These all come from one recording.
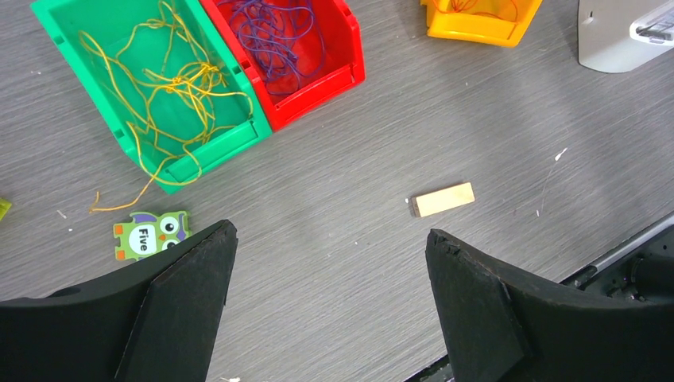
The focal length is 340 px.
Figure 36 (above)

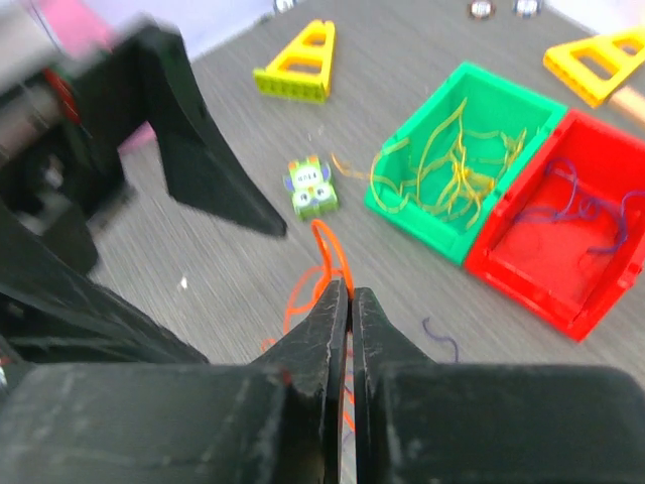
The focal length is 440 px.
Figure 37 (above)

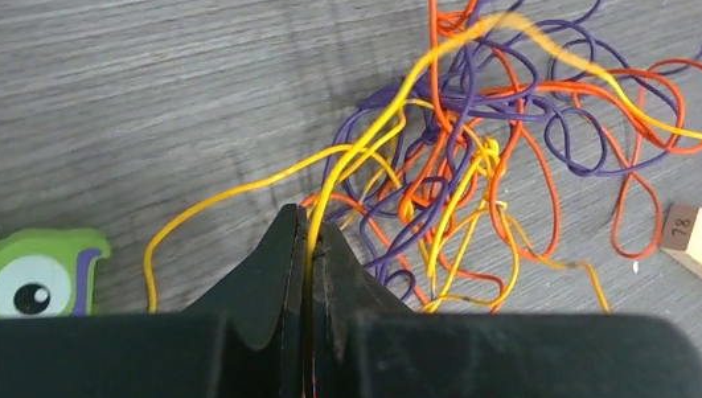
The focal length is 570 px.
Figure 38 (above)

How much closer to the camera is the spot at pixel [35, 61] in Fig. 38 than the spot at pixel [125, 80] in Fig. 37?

56 mm

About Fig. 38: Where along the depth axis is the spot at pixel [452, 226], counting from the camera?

~220 mm

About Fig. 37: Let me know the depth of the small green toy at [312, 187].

~489 mm

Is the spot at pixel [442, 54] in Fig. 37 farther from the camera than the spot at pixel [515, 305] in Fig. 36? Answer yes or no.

Yes

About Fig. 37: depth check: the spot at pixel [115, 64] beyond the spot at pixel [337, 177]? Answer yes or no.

No

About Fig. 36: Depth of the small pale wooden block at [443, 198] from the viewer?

~412 mm

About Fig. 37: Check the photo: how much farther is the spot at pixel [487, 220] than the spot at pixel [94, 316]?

~201 mm

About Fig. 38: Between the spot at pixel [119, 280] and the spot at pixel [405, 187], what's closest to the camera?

The spot at pixel [119, 280]

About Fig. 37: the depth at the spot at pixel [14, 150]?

~171 mm

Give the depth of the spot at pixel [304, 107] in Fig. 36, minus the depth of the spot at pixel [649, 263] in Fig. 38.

70 mm

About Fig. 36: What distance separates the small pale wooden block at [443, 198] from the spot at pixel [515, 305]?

~348 mm

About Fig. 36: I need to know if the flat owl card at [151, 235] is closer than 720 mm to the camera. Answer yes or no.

Yes

